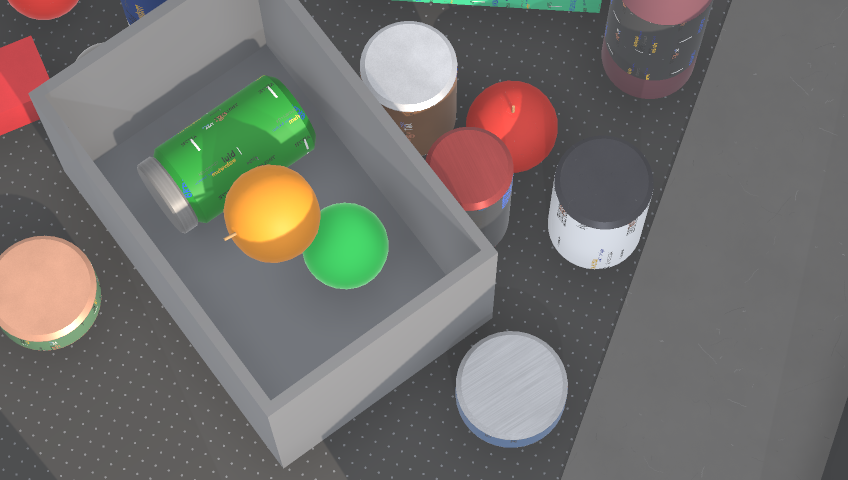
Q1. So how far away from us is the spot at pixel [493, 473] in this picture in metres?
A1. 1.73

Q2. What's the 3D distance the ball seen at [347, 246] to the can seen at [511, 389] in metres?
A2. 0.16

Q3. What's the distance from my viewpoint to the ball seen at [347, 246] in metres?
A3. 1.72

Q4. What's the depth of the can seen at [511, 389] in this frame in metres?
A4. 1.72

